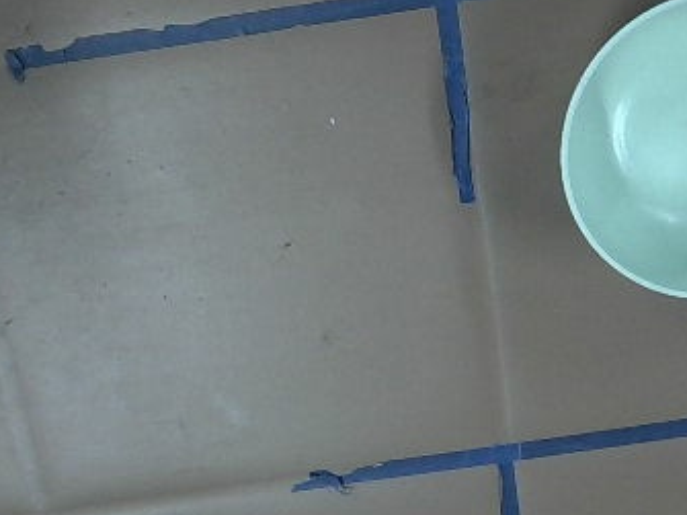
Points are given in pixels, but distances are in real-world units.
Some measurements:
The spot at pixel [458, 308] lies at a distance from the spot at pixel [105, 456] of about 199 mm.
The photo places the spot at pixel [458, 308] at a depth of 478 mm.
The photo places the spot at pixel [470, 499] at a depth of 509 mm.
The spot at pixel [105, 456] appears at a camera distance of 512 mm.
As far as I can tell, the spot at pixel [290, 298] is 480 mm from the camera.
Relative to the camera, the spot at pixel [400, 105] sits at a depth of 448 mm.
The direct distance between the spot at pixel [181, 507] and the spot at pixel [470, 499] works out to 153 mm.
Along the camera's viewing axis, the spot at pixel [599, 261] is 467 mm out.
